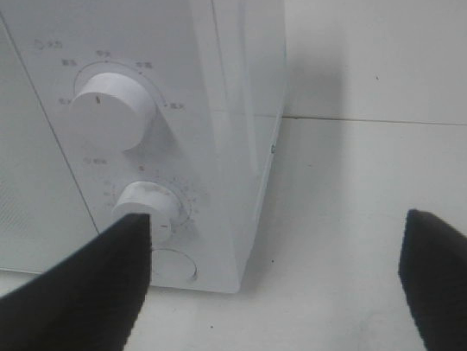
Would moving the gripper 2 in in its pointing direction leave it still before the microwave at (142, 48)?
Yes
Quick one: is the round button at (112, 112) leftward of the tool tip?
Yes
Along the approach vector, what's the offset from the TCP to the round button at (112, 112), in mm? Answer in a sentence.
The forward distance from the fingertips along the approach axis to the round button at (112, 112) is 96 mm.
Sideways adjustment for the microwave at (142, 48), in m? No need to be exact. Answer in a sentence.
The TCP must translate sideways to align with the microwave at (142, 48), by 0.06 m left.
